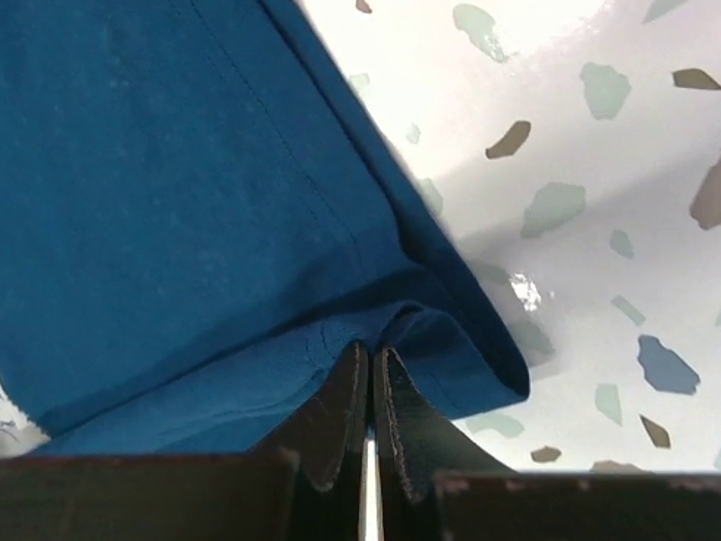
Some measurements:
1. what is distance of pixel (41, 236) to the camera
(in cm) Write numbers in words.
twenty-six centimetres
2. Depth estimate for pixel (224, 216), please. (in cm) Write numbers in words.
twenty centimetres
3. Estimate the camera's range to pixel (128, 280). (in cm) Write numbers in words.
twenty-four centimetres
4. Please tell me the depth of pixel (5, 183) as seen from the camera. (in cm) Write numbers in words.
twenty-five centimetres
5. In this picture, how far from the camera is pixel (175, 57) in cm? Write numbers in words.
nineteen centimetres
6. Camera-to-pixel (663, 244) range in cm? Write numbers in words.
fifteen centimetres
